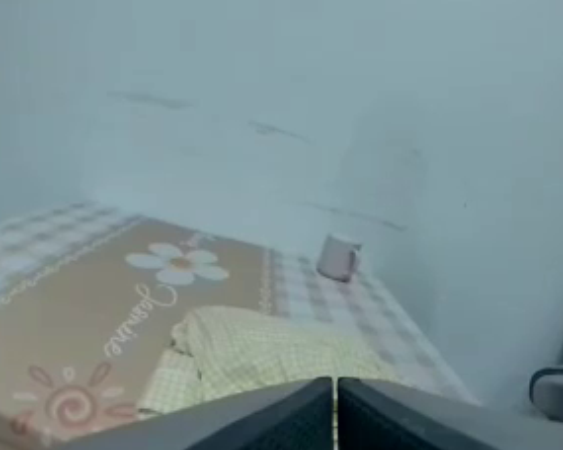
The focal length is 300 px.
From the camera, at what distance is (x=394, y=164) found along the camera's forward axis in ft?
2.372

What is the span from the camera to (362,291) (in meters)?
0.617

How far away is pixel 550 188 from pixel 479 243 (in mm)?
336

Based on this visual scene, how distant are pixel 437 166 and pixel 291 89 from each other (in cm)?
43.1

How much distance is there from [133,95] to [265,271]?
0.541 meters

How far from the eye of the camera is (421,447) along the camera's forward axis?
58mm

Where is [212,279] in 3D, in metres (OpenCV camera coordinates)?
(-0.118, 0.091, 0.499)

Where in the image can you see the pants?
[255,344]

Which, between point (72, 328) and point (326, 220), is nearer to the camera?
point (72, 328)

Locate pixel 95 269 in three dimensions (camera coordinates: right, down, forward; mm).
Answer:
(-281, 64, 420)

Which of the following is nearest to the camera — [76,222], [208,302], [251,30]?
[208,302]

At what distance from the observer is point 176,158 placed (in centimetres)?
71.8

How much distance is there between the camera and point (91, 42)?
0.659 m

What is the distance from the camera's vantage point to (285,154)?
28.25 inches

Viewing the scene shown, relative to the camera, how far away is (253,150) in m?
0.715

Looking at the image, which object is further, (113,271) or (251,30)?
(251,30)

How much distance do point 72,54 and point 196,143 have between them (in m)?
0.433

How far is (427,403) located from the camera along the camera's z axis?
80mm
